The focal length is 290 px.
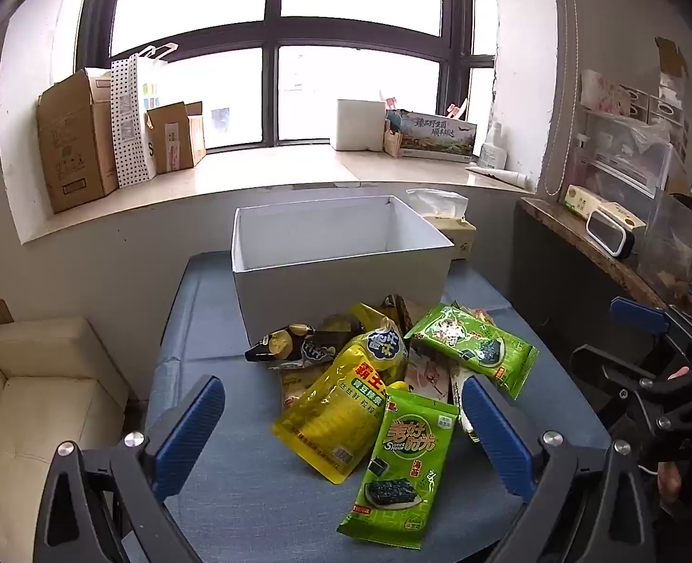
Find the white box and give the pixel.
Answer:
(340, 254)

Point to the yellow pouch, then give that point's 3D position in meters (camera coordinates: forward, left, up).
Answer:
[337, 409], at (0.258, 0.009, -0.123)

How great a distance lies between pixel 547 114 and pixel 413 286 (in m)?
0.71

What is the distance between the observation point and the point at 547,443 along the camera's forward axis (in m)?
0.06

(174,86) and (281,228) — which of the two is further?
(174,86)

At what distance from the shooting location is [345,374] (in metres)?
0.28

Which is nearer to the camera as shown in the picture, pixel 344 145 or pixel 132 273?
pixel 132 273

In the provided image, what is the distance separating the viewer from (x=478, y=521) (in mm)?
184

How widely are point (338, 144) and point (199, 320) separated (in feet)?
2.37

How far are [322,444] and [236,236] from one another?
11.79 inches

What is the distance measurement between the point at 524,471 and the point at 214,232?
0.61 metres

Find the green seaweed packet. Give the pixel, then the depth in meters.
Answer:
(400, 467), 0.213 meters

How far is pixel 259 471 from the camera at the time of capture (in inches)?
9.09

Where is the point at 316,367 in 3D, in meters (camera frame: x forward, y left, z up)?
(0.315, 0.033, -0.097)

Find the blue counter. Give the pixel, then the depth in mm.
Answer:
[256, 509], 197 mm

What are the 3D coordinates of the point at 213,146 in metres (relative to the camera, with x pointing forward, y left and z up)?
(0.936, 0.504, 0.520)

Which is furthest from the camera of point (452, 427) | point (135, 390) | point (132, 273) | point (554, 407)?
point (135, 390)

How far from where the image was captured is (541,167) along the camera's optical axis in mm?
653

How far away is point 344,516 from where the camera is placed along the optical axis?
7.86 inches

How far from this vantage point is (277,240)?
505 millimetres

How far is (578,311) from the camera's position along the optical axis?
3.433 ft
